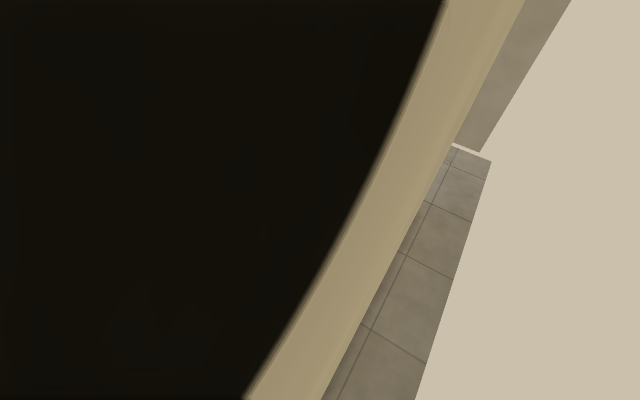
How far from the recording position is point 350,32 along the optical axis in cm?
18.9

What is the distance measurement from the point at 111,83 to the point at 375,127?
299 mm

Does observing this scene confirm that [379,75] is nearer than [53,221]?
No

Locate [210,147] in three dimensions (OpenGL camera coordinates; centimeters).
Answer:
(-4.5, 2.1, -12.5)

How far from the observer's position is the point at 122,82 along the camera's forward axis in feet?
0.273

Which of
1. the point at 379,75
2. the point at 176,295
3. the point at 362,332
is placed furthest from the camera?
the point at 362,332

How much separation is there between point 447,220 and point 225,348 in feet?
5.736

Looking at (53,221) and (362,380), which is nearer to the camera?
(53,221)

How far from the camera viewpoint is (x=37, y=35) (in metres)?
0.064

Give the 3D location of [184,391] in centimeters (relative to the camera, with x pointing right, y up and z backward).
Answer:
(-9.4, -13.3, -21.3)

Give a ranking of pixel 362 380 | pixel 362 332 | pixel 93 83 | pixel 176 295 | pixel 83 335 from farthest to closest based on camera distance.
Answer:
pixel 362 332 → pixel 362 380 → pixel 176 295 → pixel 83 335 → pixel 93 83

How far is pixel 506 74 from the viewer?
6.280ft

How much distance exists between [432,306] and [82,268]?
1516 millimetres

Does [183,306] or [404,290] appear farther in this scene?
[404,290]

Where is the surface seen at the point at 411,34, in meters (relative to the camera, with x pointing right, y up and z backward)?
(0.092, 0.166, -0.309)

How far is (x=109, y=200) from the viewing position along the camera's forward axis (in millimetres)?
96

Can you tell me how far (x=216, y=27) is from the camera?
10.2cm

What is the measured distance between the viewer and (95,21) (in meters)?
0.072

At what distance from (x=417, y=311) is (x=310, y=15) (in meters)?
1.447

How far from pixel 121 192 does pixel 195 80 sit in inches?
1.73

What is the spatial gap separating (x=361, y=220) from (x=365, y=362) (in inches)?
53.90

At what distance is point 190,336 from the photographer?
184 mm

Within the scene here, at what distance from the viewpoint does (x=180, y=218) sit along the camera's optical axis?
0.422ft
